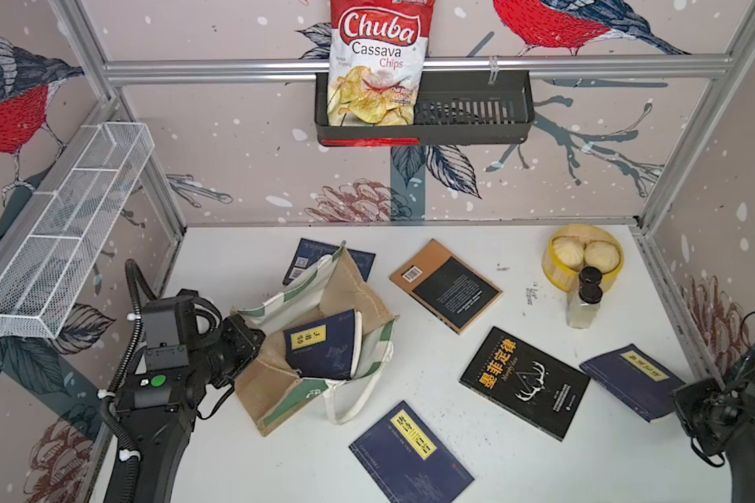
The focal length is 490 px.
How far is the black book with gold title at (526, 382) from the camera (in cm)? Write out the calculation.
Edges: (475, 354), (578, 409)
Actual size ≈ 21.1 cm
Size in pixels = √((578 − 475)² + (409 − 354)²) = 117 px
Distance from the camera = focal length × actual size ÷ size in pixels = 490 × 21.1 ÷ 117 = 88.4 cm
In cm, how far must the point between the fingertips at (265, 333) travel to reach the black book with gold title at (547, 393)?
53.0
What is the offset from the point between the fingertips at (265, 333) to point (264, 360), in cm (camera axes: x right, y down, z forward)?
1.1, 3.5, -4.8
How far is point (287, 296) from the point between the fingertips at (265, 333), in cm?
7.0
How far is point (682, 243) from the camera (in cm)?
113.7
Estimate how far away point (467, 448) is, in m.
0.882
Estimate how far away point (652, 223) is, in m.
1.241
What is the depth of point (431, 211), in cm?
125.6
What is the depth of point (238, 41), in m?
0.929
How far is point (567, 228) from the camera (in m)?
1.146
